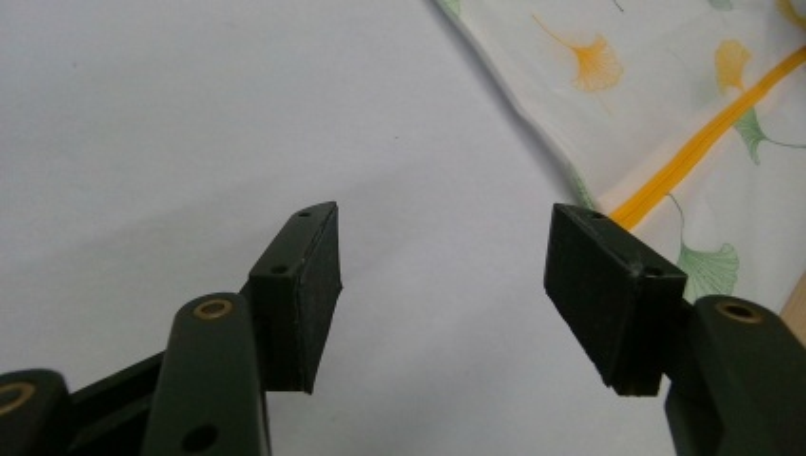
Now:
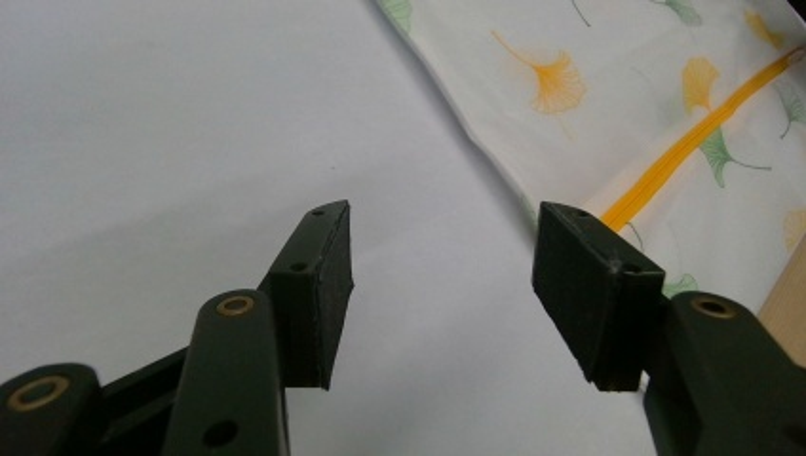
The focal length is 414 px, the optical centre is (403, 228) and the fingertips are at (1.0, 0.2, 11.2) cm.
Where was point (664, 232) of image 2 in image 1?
[702, 204]
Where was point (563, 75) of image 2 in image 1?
[601, 56]
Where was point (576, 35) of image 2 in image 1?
[611, 19]
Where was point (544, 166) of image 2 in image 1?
[587, 138]
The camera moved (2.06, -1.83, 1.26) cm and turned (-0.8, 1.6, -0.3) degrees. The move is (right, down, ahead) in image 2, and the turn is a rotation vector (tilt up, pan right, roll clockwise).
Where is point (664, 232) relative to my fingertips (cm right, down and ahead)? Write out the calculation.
In image 1: (702, 204)
Lens distortion: small
With the camera's turn undone = (702, 204) rotated by (0.8, -1.6, 0.3) degrees = (685, 200)
Parallax in y = 200 - 232 = -32 px
Pixels from centre = 200 - 228 = -28 px
Depth = (focal length × move down - pixels from centre × move ahead) / parallax = (414 × (-1.83) - (-28) × 1.26) / (-32) = (-757.62 - (-35.28)) / (-32) = -722.34 / (-32) = 22.6 cm
Right of the camera ≈ 14.4 cm
Down from the camera ≈ 0.2 cm
Offset = (right, down, depth) - fingertips = (14.4, 0.2, 22.6) - (1.0, 0.2, 11.2) = (13.4, 0.0, 11.4) cm
If I closed now, would that point be between the fingertips? no
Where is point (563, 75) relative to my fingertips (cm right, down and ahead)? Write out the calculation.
In image 1: (601, 56)
Lens distortion: small
With the camera's turn undone = (601, 56) rotated by (0.8, -1.6, 0.3) degrees = (589, 52)
Parallax in x = 589 - 563 = 26 px
Pixels from centre = 589 - 403 = 186 px
Depth = (focal length × move right - pixels from centre × move ahead) / parallax = (414 × 2.06 - 186 × 1.26) / 26 = (852.84 - 234.36) / 26 = 618.48 / 26 = 23.8 cm
Right of the camera = (x - centre x) × depth / focal length = (563 - 403) × 23.8 / 414 = 9.2 cm
Down from the camera = (y - centre y) × depth / focal length = (75 - 228) × 23.8 / 414 = -8.8 cm
Offset = (right, down, depth) - fingertips = (9.2, -8.8, 23.8) - (1.0, 0.2, 11.2) = (8.2, -9.0, 12.6) cm
If I closed now, would that point be between the fingertips? no
